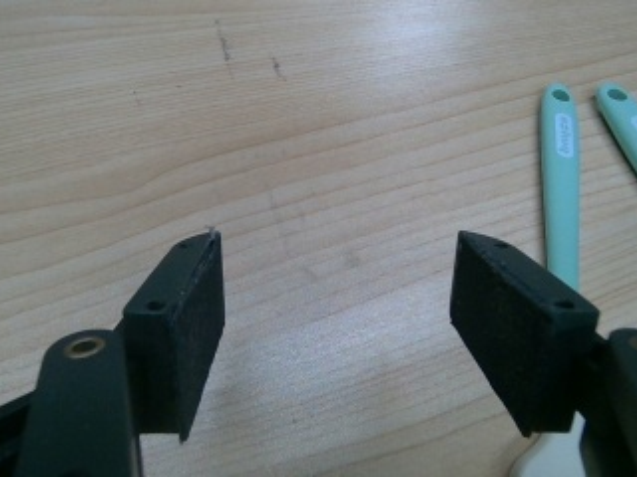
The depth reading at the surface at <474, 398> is fourteen centimetres.
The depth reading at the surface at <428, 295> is fifteen centimetres.
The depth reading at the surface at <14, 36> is twenty centimetres.
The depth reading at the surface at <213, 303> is nine centimetres.
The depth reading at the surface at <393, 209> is seventeen centimetres.
